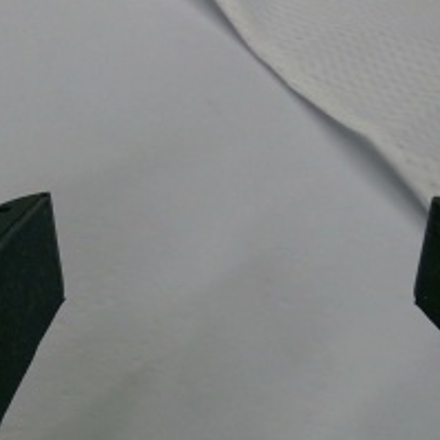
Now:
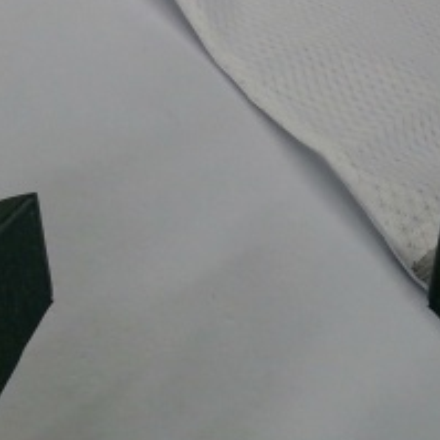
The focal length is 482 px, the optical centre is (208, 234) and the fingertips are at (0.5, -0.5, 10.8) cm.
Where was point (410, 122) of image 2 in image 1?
out of view
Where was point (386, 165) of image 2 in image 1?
[432, 145]
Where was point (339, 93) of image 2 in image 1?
[378, 77]
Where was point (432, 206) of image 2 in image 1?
out of view
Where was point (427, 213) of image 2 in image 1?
out of view
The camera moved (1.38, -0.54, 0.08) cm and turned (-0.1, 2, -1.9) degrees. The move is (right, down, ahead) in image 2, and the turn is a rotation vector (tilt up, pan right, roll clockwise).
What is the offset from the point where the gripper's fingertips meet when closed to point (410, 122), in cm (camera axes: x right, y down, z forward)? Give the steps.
In image 1: out of view, so can't triangulate
Depth by eye ≈ 23.9 cm
Right of the camera = (x − centre x) × depth / focal length = (410 − 208) × 23.9 / 482 = 10.0 cm
Down from the camera = (y − centre y) × depth / focal length = (122 − 234) × 23.9 / 482 = -5.6 cm
Offset = (right, down, depth) − fingertips = (10.0, -5.6, 23.9) − (0.5, -0.5, 10.8) = (9.5, -5.1, 13.1) cm
If I closed now, would that point be between the fingertips? no
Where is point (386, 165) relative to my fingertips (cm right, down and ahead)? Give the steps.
In image 1: (432, 145)
Lens distortion: small
Without the rotation = (432, 145) rotated by (0.1, -2, 1.9) degrees = (415, 153)
Disparity in x = 415 − 386 = 29 px
Pixels from centre = 415 − 208 = 207 px
Depth = (focal length × move right − pixels from centre × move ahead) / disparity = (482 × 1.38 − 207 × 0.08) / 29 = (665.16 − 16.56) / 29 = 648.6 / 29 = 22.4 cm
Right of the camera = (x − centre x) × depth / focal length = (386 − 208) × 22.4 / 482 = 8.3 cm
Down from the camera = (y − centre y) × depth / focal length = (165 − 234) × 22.4 / 482 = -3.2 cm
Offset = (right, down, depth) − fingertips = (8.3, -3.2, 22.4) − (0.5, -0.5, 10.8) = (7.8, -2.7, 11.6) cm
If I closed now, would that point be between the fingertips? no
